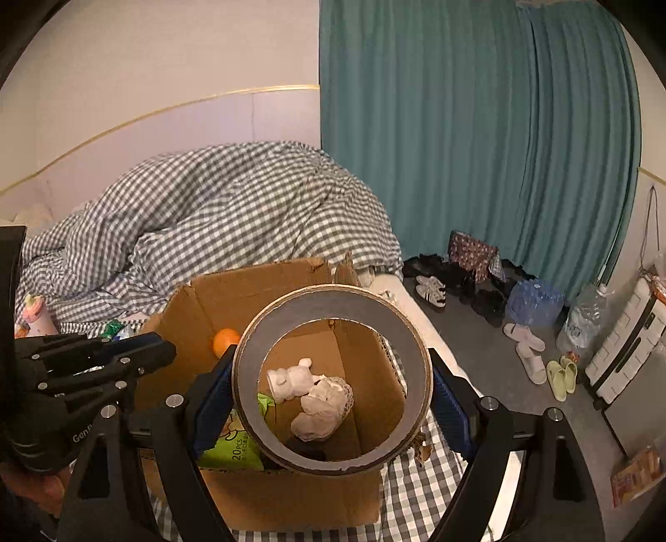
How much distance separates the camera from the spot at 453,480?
20.2 centimeters
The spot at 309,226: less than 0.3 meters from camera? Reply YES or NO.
NO
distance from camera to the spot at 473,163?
140.5 centimeters
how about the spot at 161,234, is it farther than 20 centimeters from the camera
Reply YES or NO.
YES
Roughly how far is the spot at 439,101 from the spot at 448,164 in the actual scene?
41.7 centimeters
